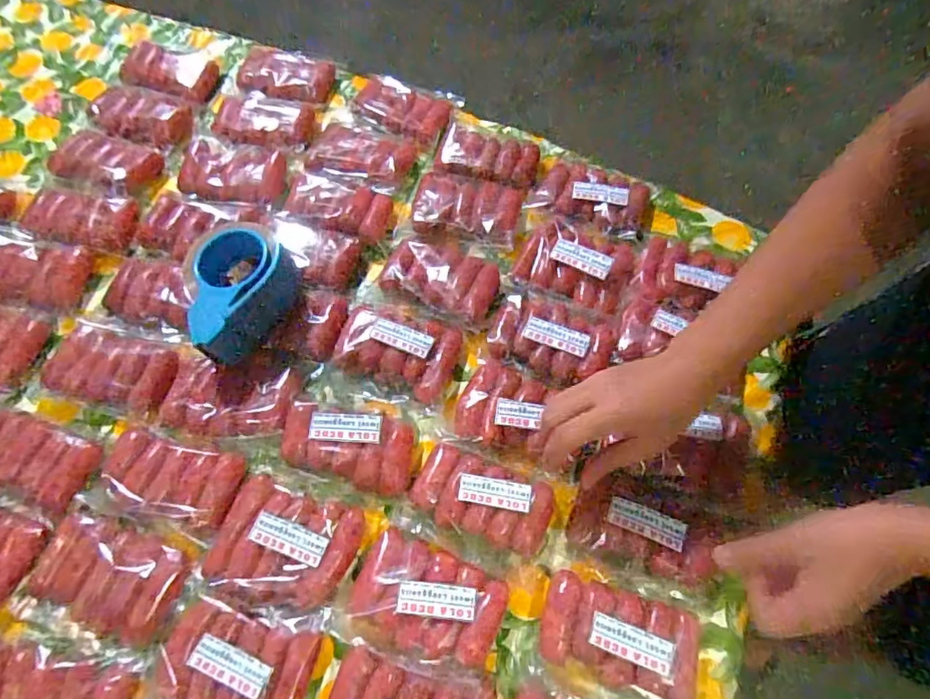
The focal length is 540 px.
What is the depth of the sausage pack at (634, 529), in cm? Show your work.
Opposite edges: (567, 519), (715, 569)
True size ≈ 14.6 cm
Size in pixels = sqrt((715 - 567)^2 + (569 - 519)^2) = 156 px
Distance = focal length * true size / size in pixels = 540 * 14.6 / 156 = 50.5 cm
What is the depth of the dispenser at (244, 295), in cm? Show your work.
Opposite edges: (232, 223), (232, 365)
True size ≈ 15.3 cm
Size in pixels = 365 - 223 = 142 px
Distance = focal length * true size / size in pixels = 540 * 15.3 / 142 = 58.2 cm
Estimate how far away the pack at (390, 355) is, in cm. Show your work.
Opposite edges: (343, 327), (457, 372)
True size ≈ 13.4 cm
Size in pixels = sqrt((457 - 343)^2 + (372 - 327)^2) = 123 px
Distance = focal length * true size / size in pixels = 540 * 13.4 / 123 = 58.8 cm
